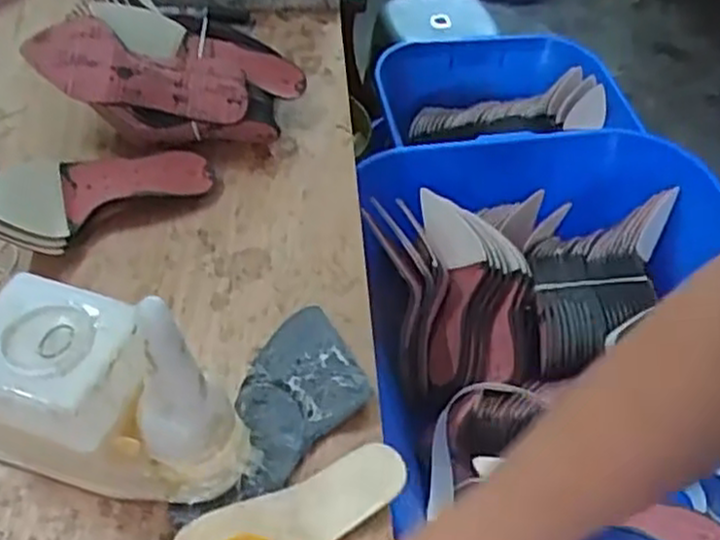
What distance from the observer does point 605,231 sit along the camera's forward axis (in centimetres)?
106.0

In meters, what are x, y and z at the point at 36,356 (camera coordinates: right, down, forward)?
(-0.230, 0.062, 0.560)

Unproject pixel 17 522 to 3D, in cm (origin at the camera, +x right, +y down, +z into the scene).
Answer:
(-26.2, 19.4, 60.5)

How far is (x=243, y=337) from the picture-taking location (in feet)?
2.351

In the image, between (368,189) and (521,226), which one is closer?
(368,189)

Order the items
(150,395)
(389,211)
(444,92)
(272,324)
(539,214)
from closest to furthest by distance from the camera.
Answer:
1. (150,395)
2. (272,324)
3. (389,211)
4. (539,214)
5. (444,92)

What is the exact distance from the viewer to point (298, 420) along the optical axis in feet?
2.142

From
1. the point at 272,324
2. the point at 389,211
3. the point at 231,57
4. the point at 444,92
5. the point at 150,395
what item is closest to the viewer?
the point at 150,395

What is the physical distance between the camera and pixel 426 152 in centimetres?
101.2

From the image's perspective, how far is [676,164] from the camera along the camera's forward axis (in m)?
1.033

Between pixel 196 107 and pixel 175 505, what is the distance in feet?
1.349

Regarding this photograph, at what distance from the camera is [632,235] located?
103.2 cm

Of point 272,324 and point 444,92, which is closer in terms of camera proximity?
point 272,324

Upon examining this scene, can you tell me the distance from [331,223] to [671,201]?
51.9cm

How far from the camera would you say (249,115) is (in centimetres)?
83.6

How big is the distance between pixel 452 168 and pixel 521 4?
135.8cm

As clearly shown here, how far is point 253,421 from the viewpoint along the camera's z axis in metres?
0.649

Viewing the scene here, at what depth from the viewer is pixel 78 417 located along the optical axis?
533mm

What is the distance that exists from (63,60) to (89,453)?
0.402 metres

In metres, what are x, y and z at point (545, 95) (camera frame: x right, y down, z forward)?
(0.407, -0.383, 1.678)

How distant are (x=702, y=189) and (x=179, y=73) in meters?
0.711

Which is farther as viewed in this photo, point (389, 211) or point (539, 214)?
point (539, 214)

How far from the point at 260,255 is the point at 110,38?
0.851 ft
